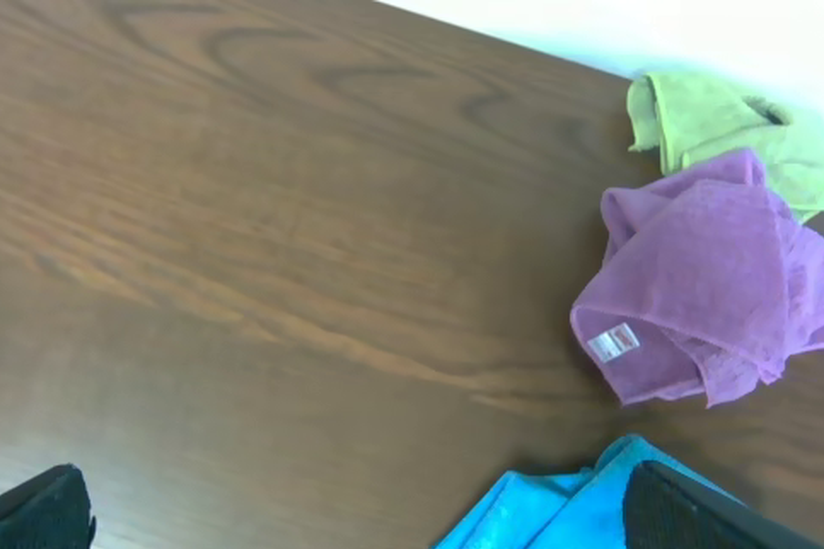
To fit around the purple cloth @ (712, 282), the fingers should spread 8.1 inches.
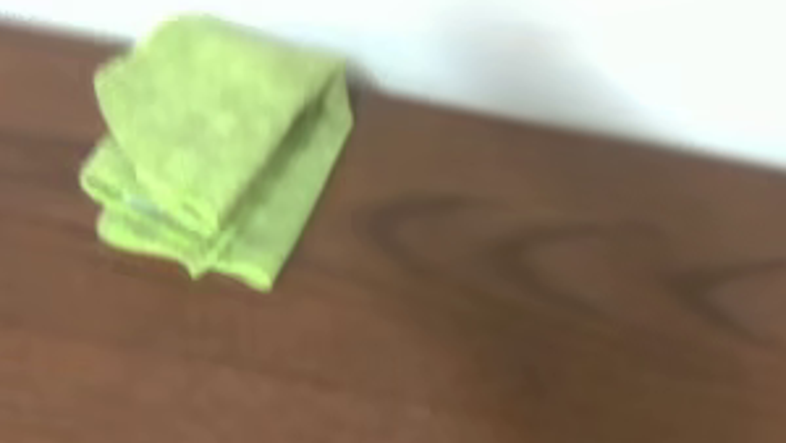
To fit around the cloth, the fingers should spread 5.2 inches.
